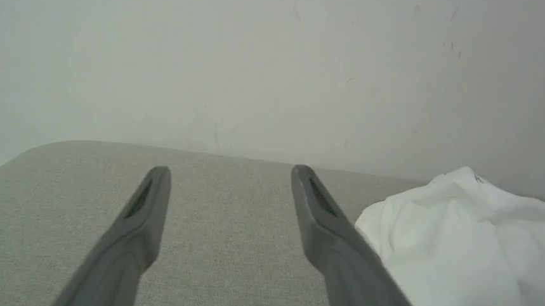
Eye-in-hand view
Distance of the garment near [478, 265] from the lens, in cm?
22.6 centimetres
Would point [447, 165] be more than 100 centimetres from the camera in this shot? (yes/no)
no
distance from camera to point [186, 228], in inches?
12.7 inches
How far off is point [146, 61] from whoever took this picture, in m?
0.565 metres
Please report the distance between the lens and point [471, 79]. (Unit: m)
0.590 metres
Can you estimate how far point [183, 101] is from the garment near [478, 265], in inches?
20.7 inches
